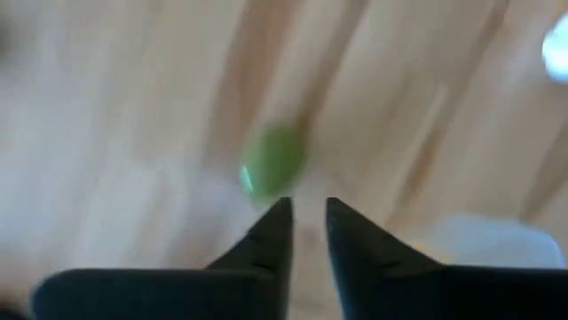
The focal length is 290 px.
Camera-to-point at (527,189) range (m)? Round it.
0.23 m
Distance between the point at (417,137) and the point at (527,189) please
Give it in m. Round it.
0.10 m
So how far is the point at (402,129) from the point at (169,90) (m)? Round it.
0.19 m
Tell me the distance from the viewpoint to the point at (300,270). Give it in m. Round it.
0.25 m
